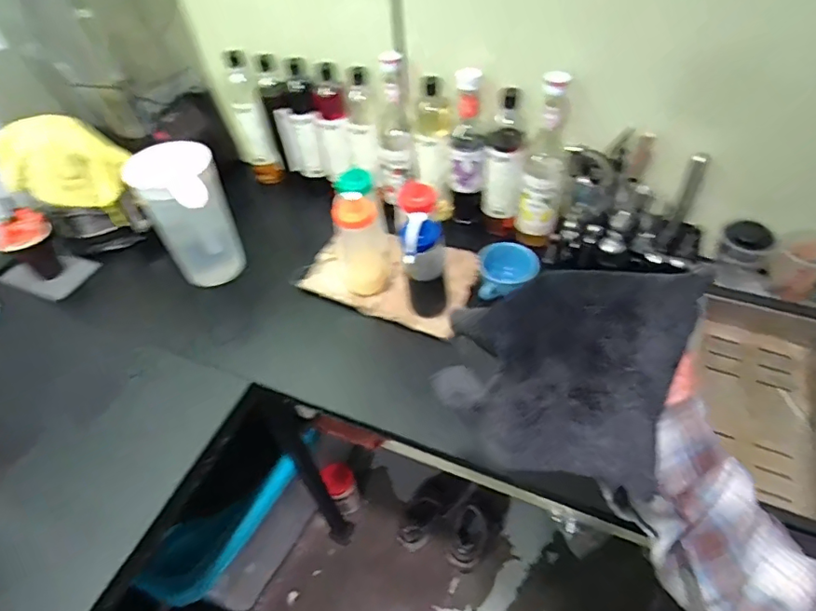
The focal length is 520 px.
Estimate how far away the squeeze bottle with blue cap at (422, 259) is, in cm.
81.7
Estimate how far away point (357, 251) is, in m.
0.838
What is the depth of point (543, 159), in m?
0.821
